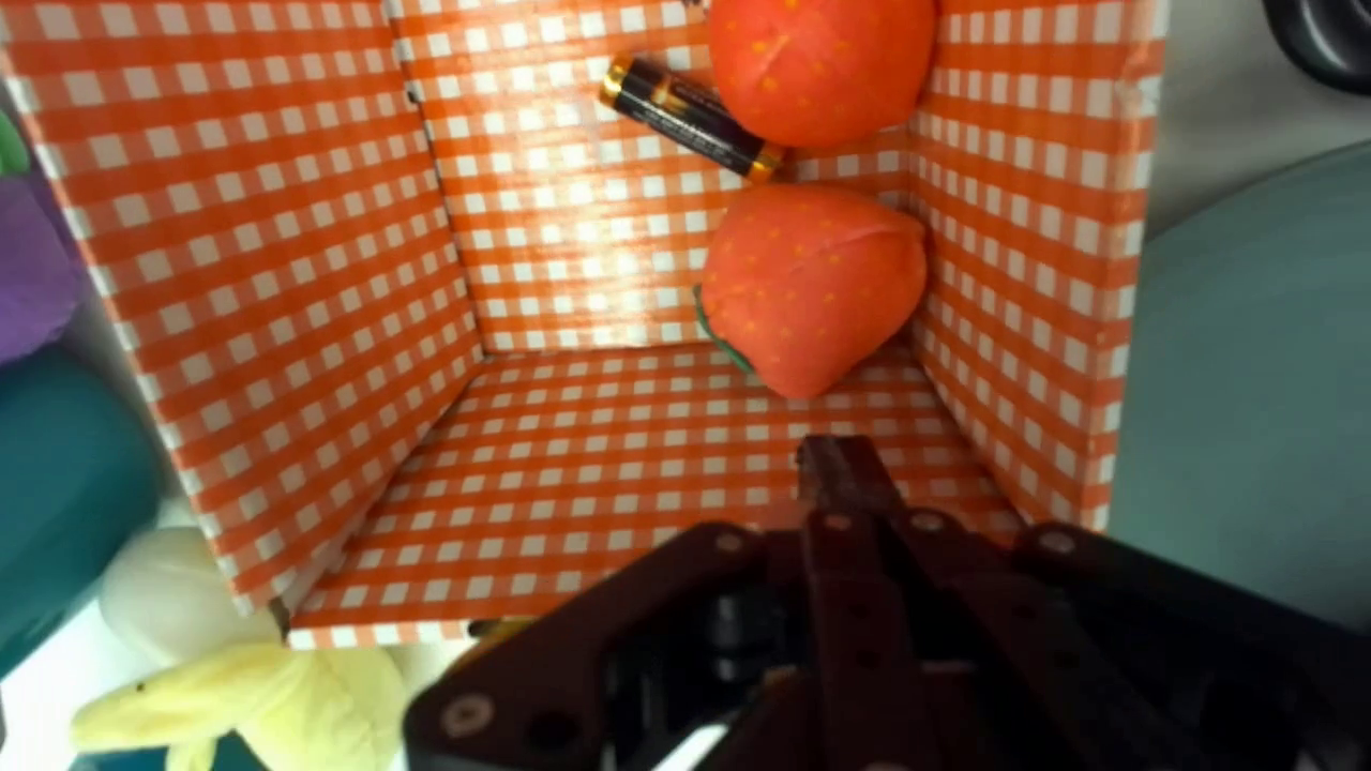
What is the direct line distance between the red strawberry-shaped soft toy seen at (812, 283) and the matching strawberry seen at (824, 67)? In centimetres, please. No need to be exact. Format: JSON -> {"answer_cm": 5}
What is the direct line distance between the rectangular box seen at (256, 246) and the cylindrical black-and-gold battery seen at (687, 116)? In centimetres, please. No need to be exact. Format: JSON -> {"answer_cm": 11}
What is the distance between the camera and the cylindrical black-and-gold battery? In centimetres, please. No need to be exact. Format: JSON -> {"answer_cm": 20}
